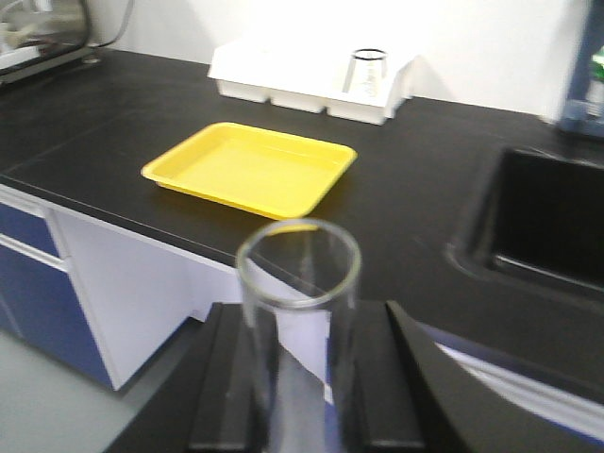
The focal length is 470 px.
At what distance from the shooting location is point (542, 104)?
3.575 ft

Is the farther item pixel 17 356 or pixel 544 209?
pixel 17 356

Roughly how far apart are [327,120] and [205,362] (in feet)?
3.434

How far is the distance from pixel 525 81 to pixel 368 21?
40.3cm

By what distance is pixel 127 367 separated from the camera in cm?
140.7

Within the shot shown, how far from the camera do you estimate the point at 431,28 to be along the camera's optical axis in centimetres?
112.0

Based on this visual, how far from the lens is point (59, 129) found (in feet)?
3.654

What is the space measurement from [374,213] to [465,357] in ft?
0.952

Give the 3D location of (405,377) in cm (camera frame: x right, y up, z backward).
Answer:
(2.1, -3.4, -9.5)

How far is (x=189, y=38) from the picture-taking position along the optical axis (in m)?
1.470

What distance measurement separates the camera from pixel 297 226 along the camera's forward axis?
0.104 m

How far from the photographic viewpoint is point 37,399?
144.1cm

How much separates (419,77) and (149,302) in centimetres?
100.4

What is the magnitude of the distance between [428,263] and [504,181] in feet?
0.991

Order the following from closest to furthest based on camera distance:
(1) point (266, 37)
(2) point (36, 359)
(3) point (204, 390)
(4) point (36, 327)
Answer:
(3) point (204, 390), (1) point (266, 37), (4) point (36, 327), (2) point (36, 359)

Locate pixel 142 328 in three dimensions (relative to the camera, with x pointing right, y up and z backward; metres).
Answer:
(-0.484, -0.359, -1.423)

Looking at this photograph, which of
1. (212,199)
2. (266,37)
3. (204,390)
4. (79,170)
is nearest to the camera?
(204,390)

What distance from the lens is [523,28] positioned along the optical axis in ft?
3.382

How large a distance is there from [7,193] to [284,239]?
1.152m

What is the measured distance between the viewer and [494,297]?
0.604 m

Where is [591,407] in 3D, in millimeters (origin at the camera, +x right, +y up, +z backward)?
(310, -211, -505)

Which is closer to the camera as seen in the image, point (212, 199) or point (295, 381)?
point (295, 381)
